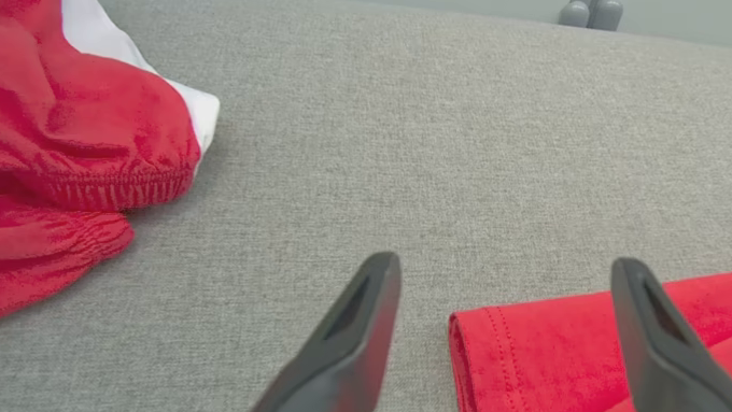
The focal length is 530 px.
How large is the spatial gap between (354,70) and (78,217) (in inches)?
6.37

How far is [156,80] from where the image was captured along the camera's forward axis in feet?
0.794

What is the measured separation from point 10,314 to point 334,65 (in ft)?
0.634

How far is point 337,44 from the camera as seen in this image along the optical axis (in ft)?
1.107

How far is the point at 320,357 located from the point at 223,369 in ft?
0.428

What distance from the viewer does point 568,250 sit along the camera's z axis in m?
0.230

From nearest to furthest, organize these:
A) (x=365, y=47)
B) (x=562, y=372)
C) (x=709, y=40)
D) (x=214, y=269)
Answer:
(x=562, y=372), (x=214, y=269), (x=365, y=47), (x=709, y=40)

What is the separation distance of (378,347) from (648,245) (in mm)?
196

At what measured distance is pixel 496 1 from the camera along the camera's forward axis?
0.672m

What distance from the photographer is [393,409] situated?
0.610ft

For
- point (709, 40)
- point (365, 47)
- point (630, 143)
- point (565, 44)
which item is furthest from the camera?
point (709, 40)

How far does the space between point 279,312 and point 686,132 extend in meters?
0.256

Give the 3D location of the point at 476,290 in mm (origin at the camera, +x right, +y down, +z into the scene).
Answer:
(45, 36, 216)

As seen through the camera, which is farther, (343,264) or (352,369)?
(343,264)

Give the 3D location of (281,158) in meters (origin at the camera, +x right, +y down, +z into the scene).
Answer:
(-0.038, -0.022, 0.263)

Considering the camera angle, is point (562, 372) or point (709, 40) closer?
point (562, 372)

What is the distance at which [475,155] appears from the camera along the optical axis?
27.0 centimetres

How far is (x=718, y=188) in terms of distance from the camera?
259 millimetres

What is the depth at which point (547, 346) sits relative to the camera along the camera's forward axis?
7.21 inches

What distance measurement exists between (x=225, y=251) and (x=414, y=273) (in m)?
0.077

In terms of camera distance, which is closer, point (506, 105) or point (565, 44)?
point (506, 105)

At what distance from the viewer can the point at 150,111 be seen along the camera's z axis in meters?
0.229

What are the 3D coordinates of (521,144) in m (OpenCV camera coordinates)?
(0.083, -0.034, 0.277)
